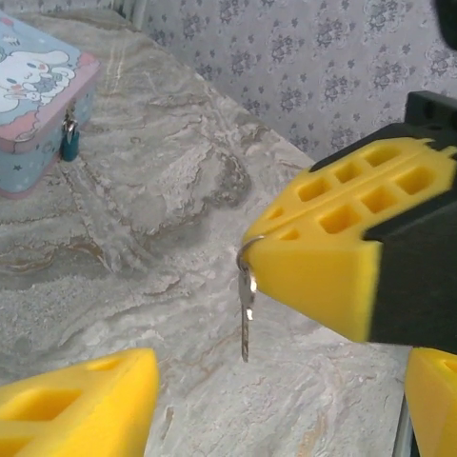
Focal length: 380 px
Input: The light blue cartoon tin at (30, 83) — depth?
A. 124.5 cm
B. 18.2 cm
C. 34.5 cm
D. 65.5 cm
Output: C.
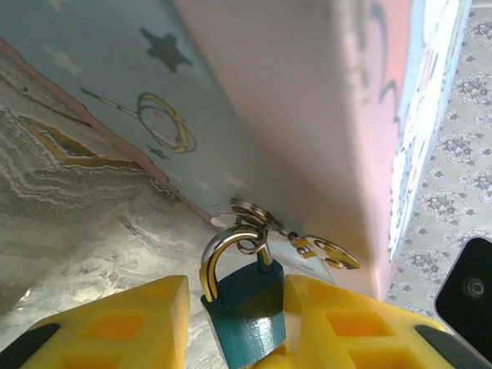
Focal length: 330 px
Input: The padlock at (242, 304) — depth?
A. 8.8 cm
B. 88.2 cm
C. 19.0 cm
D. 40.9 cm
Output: A.
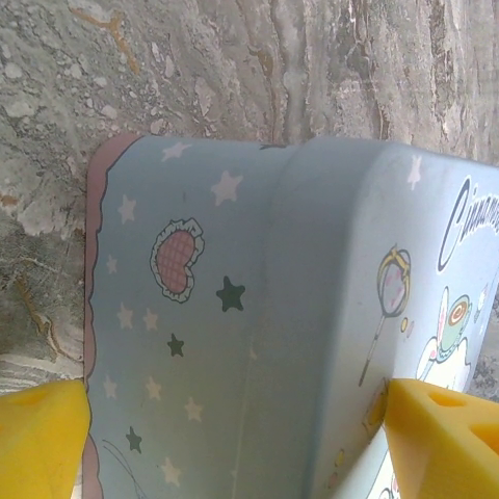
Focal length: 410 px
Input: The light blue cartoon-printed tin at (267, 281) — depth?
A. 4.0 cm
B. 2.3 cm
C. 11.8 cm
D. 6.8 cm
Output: D.
